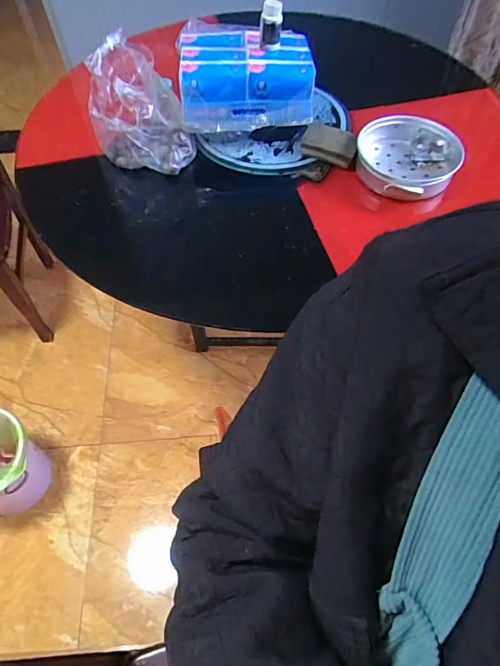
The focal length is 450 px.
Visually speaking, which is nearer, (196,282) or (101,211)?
(196,282)

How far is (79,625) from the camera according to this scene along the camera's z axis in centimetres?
113.4

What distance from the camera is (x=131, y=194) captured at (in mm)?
969

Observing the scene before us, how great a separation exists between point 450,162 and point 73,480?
1.286m

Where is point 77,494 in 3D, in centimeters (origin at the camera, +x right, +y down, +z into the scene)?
(-50.2, 46.9, 129.5)

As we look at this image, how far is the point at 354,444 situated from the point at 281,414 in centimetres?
7.3

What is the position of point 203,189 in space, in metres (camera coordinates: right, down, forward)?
(-0.111, -0.339, 1.054)

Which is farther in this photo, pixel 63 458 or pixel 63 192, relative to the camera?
pixel 63 458

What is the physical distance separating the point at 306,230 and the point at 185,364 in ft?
2.552

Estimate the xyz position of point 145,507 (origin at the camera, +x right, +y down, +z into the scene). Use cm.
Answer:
(-30.3, 50.3, 128.8)

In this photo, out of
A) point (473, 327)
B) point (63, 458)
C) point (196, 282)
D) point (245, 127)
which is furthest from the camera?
point (63, 458)

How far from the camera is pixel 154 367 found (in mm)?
1504

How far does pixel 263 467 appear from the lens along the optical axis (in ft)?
0.887

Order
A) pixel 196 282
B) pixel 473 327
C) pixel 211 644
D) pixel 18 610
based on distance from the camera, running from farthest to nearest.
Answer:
pixel 18 610, pixel 196 282, pixel 211 644, pixel 473 327

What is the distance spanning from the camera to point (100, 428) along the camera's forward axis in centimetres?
140.4

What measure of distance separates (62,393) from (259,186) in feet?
3.087

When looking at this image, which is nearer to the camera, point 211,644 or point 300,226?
point 211,644

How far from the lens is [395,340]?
0.205m

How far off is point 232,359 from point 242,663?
1280mm

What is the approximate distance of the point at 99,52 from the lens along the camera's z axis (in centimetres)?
83.1

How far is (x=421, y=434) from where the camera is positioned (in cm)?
20.8

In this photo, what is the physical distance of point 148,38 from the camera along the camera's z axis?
1.181 m

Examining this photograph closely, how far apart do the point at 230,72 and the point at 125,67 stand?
0.227 meters
